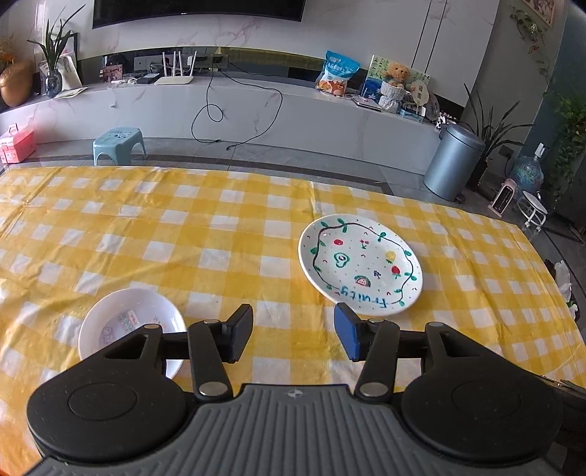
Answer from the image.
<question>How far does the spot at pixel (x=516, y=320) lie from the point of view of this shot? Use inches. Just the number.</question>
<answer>10.8</answer>
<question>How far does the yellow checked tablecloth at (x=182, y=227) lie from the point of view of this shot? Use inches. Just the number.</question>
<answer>11.3</answer>
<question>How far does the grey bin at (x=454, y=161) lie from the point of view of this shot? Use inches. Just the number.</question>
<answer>47.2</answer>
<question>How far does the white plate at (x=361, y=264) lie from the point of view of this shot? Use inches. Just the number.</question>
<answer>11.4</answer>
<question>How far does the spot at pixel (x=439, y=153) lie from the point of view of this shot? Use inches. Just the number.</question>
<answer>50.1</answer>
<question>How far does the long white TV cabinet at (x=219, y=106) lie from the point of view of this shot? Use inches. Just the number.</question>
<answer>46.0</answer>
